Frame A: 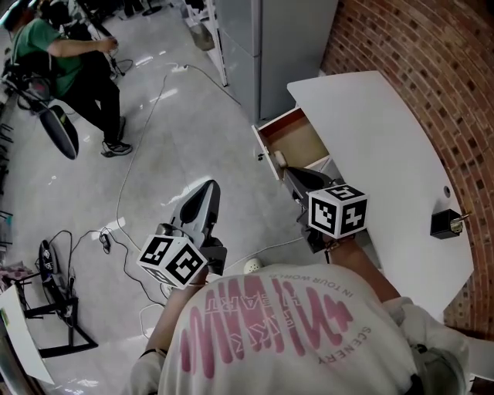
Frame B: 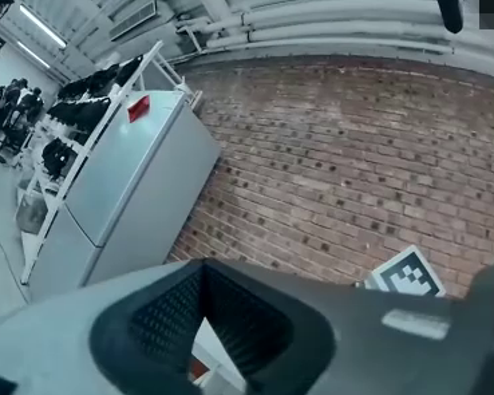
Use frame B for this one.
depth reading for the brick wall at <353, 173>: 108 cm.
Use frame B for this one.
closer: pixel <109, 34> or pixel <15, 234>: Pixel <15, 234>.
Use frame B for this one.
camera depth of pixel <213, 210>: 130 cm.
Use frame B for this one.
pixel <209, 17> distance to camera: 147 cm.
